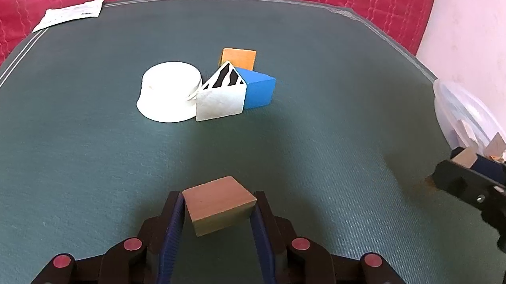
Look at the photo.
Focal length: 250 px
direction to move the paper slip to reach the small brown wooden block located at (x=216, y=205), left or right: right
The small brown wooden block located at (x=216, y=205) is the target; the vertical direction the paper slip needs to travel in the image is down.
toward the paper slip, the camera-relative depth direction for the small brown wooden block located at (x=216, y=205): farther
